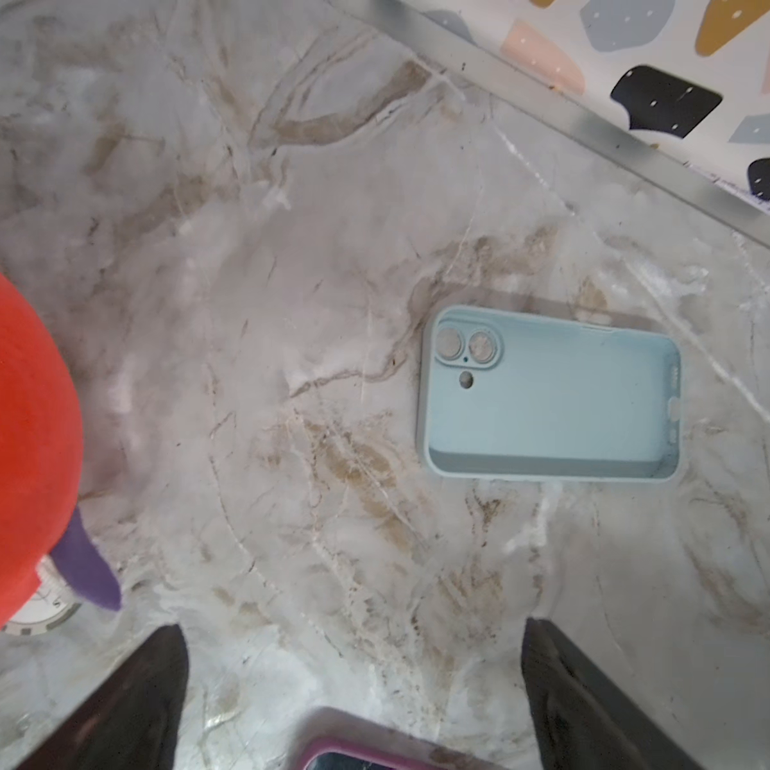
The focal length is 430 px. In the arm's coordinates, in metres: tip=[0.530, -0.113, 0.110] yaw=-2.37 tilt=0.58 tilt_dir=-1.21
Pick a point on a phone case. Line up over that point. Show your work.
Phone case: at (546, 396)
Going straight down, the gripper lands at: (293, 543)
Offset right in the picture: about 0.127 m
Offset up in the picture: about 0.062 m
Picture right, in the arm's axes = (cos(yaw), sin(yaw)) = (cos(-2.37), sin(-2.37)) = (-0.717, -0.697)
Picture up, in the arm's axes = (-sin(yaw), cos(yaw)) = (0.697, -0.717)
Move = offset right * picture right + offset up * picture up = 0.127 * (-0.717, -0.697) + 0.062 * (0.697, -0.717) = (-0.048, -0.133) m
New position = tip + move = (0.530, -0.113) + (-0.048, -0.133) = (0.482, -0.246) m
Length of the move = sqrt((-0.048)^2 + (-0.133)^2) = 0.141 m
Lined up already (within 0.02 m)? 0.141 >= 0.02, so no
